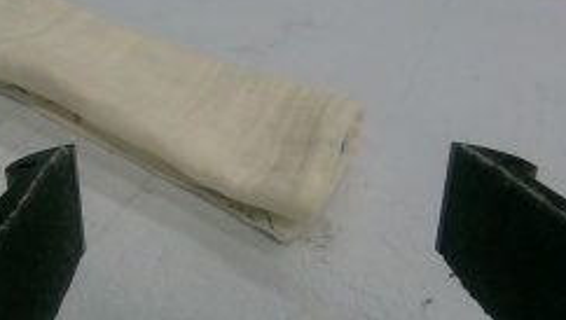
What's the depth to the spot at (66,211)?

approx. 0.092 m

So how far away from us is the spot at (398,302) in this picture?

approx. 0.179 m

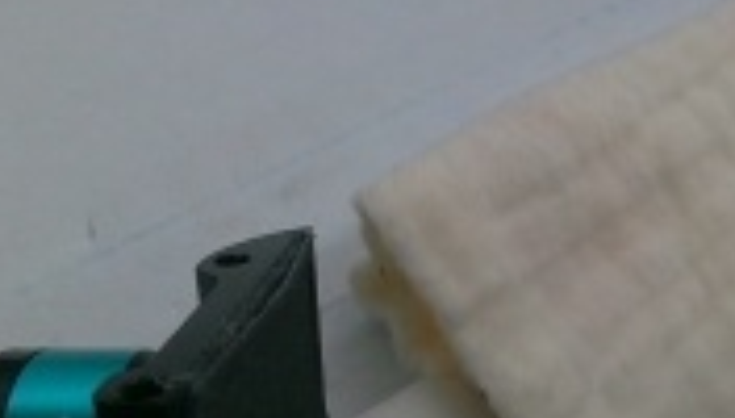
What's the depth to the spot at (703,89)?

approx. 0.124 m

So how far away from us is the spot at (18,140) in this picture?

approx. 0.148 m

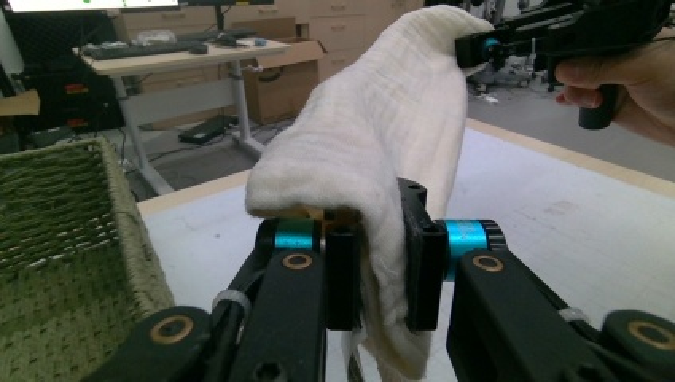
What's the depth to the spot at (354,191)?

approx. 0.088 m

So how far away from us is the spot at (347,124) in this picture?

approx. 0.133 m

